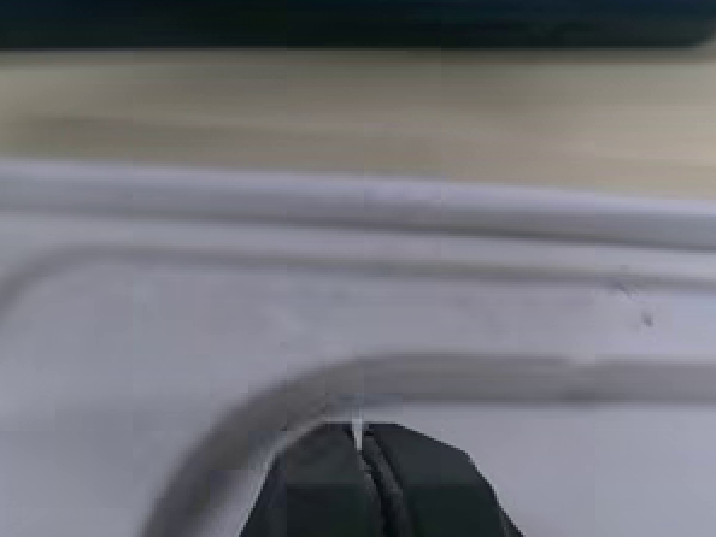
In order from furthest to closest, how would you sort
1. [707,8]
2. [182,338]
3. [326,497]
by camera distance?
[707,8], [182,338], [326,497]

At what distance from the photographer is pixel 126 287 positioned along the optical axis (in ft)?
0.352

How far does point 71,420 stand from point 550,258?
2.50 inches

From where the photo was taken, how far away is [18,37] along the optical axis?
0.404ft

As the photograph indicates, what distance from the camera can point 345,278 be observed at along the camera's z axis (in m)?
0.116

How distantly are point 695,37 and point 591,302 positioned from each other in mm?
60

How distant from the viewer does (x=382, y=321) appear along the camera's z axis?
11.4cm

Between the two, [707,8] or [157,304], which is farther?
[707,8]

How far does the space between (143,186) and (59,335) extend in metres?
0.022

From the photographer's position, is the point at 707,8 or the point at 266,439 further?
the point at 707,8

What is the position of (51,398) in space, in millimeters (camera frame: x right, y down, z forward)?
(-32, 14, 97)

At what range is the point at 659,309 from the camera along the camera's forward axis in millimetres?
126

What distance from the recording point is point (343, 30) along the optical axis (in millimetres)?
137

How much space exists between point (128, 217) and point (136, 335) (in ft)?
0.053

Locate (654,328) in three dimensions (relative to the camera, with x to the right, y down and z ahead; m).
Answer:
(0.037, 0.008, 0.124)

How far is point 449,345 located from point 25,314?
4.9 centimetres

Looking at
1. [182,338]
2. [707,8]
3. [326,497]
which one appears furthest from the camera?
[707,8]

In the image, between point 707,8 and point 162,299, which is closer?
point 162,299

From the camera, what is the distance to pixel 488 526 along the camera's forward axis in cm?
7.3

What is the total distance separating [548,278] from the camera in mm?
123

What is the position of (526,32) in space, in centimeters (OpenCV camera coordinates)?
(2.4, -3.4, 14.8)

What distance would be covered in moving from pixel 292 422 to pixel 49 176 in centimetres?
4.1

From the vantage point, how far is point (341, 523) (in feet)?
0.240
